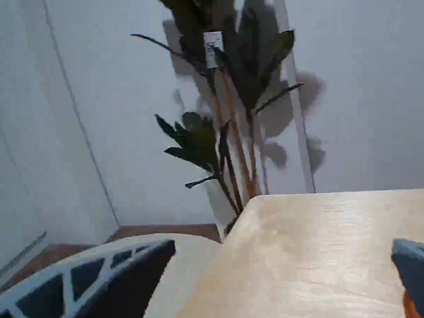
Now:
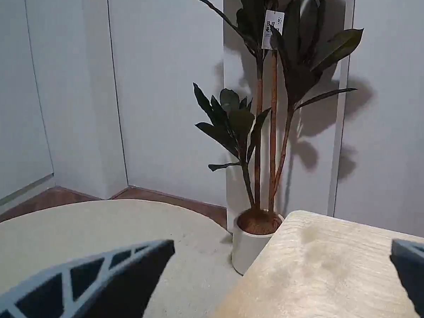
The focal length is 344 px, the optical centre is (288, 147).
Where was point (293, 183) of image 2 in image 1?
[270, 183]
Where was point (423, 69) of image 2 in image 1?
[361, 51]
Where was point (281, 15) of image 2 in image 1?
[218, 34]
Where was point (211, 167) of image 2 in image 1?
[188, 186]
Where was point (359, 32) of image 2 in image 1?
[291, 33]
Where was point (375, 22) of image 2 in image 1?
[308, 20]
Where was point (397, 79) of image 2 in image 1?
[341, 66]
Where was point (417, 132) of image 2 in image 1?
[370, 109]
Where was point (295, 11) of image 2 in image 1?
[231, 27]
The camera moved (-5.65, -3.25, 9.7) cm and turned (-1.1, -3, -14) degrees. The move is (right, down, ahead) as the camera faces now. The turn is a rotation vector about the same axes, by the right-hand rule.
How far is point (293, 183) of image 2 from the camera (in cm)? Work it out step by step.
In image 1: (270, 183)
Lens distortion: small
With the camera's turn undone = (270, 183) rotated by (1.1, 3, 14) degrees = (281, 173)
Disparity in x = 281 - 293 = -12 px
Pixels from centre = 281 - 288 = -7 px
Depth = (focal length * move right - pixels from centre * move ahead) / disparity = (344 * (-5.65) - (-7) * 9.7) / (-12) = (-1943.6 - (-67.9)) / (-12) = -1875.7 / (-12) = 156.3 cm
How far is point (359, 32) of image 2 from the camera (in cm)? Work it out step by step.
In image 1: (291, 33)
Lens distortion: small
With the camera's turn undone = (291, 33) rotated by (1.1, 3, 14) degrees = (338, 32)
Disparity in x = 338 - 359 = -21 px
Pixels from centre = 338 - 288 = 50 px
Depth = (focal length * move right - pixels from centre * move ahead) / disparity = (344 * (-5.65) - 50 * 9.7) / (-21) = (-1943.6 - 485) / (-21) = -2428.6 / (-21) = 115.6 cm
